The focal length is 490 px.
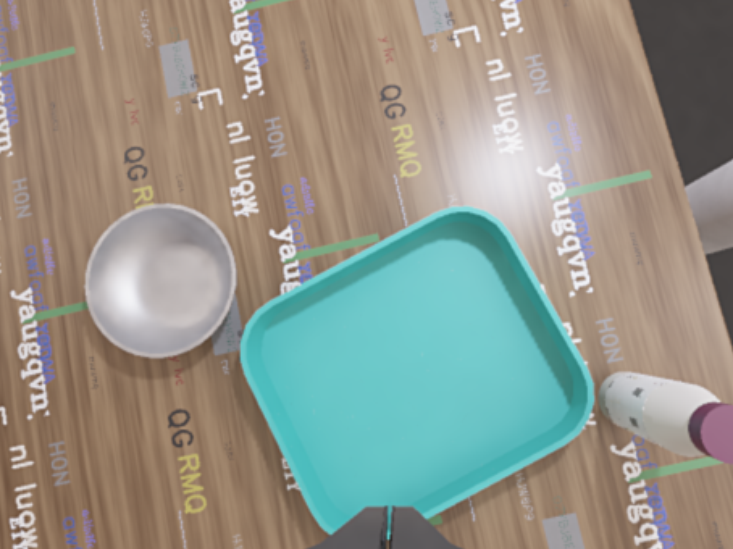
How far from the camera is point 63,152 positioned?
0.460m

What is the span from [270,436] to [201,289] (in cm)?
13.5

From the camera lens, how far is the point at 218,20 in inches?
17.98

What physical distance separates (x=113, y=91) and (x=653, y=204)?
478mm

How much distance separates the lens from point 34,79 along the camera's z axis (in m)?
0.472

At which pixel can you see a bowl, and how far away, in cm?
[160,280], 43.0 cm

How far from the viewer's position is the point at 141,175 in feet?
1.470

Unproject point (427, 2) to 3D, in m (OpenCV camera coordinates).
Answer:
(0.055, -0.239, 0.434)

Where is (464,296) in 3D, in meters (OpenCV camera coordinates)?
(0.081, 0.018, 0.397)

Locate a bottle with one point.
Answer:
(680, 417)

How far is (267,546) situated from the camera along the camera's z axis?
1.301 feet

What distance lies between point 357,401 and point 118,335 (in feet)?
0.645

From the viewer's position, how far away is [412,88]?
427 millimetres

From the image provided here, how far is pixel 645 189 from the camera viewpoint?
0.391 meters

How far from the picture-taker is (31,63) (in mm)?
474

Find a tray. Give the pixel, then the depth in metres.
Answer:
(415, 370), 0.395 metres
